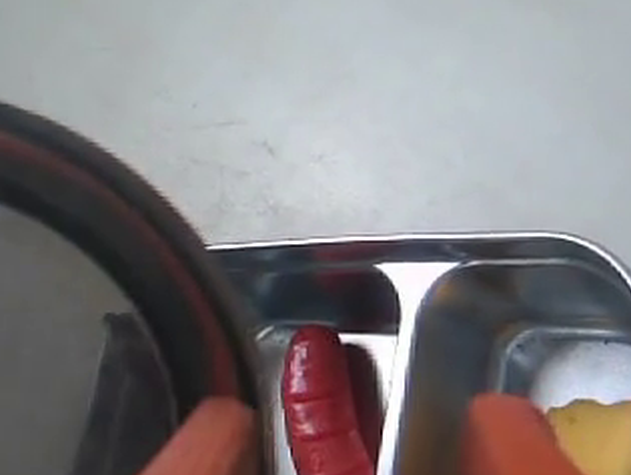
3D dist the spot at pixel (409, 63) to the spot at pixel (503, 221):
9.8 centimetres
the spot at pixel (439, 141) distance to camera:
41.3 centimetres
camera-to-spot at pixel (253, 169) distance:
47.6 centimetres
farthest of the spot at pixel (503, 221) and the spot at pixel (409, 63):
the spot at pixel (409, 63)
